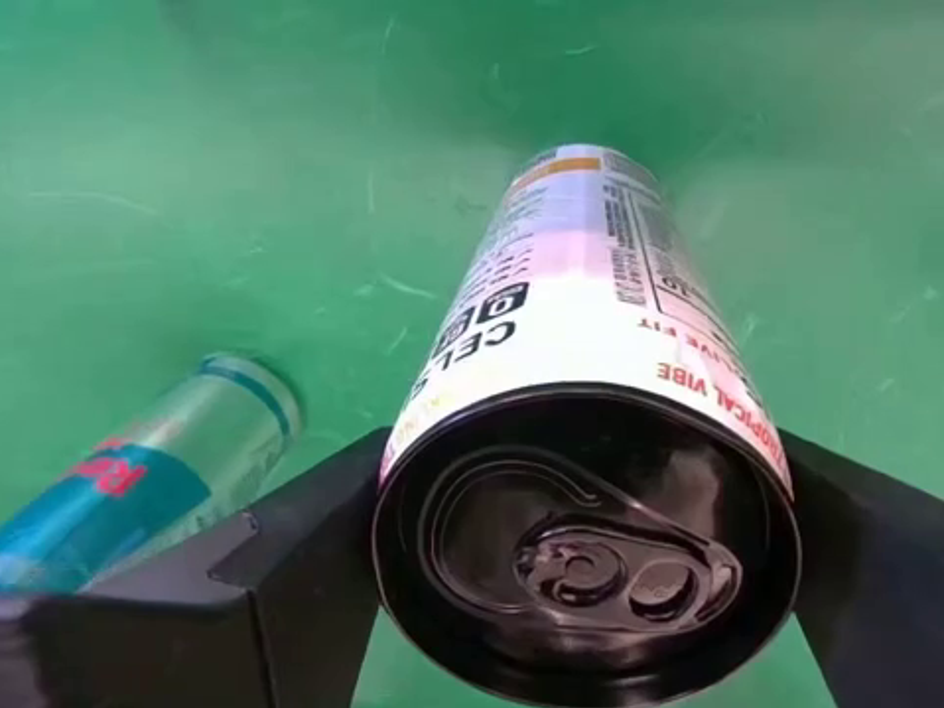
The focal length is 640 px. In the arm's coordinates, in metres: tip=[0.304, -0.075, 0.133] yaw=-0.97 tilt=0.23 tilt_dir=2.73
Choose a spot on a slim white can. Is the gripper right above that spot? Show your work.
Slim white can: pixel (584, 417)
Spot straight below the gripper: (593, 464)
Error right in the picture ≈ 0.000 m
Error up in the picture ≈ 0.025 m
Picture right, in the arm's axes = (cos(yaw), sin(yaw)) = (cos(-0.97), sin(-0.97)) = (0.565, -0.825)
Picture up, in the arm's axes = (-sin(yaw), cos(yaw)) = (0.825, 0.565)
Move = error right * picture right + error up * picture up = 0.000 * (0.565, -0.825) + 0.025 * (0.825, 0.565) = (0.021, 0.014) m
Goal = tip + move = (0.304, -0.075) + (0.021, 0.014) = (0.325, -0.061) m
Length of the move = sqrt(0.021^2 + 0.014^2) = 0.025 m
Lined up (within 0.02 m)? 0.025 >= 0.02, so no
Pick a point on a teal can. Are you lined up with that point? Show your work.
Teal can: pixel (123, 484)
Spot straight below the gripper: (593, 464)
Error right in the picture ≈ -0.147 m
Error up in the picture ≈ -0.059 m
Picture right, in the arm's axes = (cos(yaw), sin(yaw)) = (cos(-0.97), sin(-0.97)) = (0.565, -0.825)
Picture up, in the arm's axes = (-sin(yaw), cos(yaw)) = (0.825, 0.565)
Move = error right * picture right + error up * picture up = -0.147 * (0.565, -0.825) + (-0.059) * (0.825, 0.565) = (-0.132, 0.088) m
Goal = tip + move = (0.304, -0.075) + (-0.132, 0.088) = (0.172, 0.013) m
Length of the move = sqrt((-0.132)^2 + 0.088^2) = 0.159 m
Lined up (within 0.02 m)? 0.159 >= 0.02, so no
